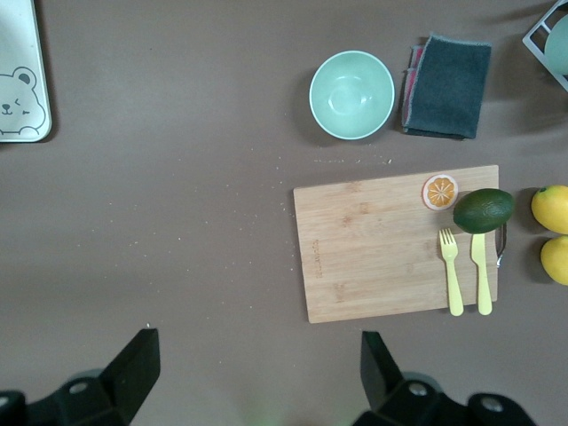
does the camera sit more than 71 centimetres from the point at <255, 128> no
I'm wondering how far the point at <329, 347> is from the point at <362, 185>. (in cm) 29.9
Is distance camera to the point at <54, 236> smaller than 80 centimetres? yes
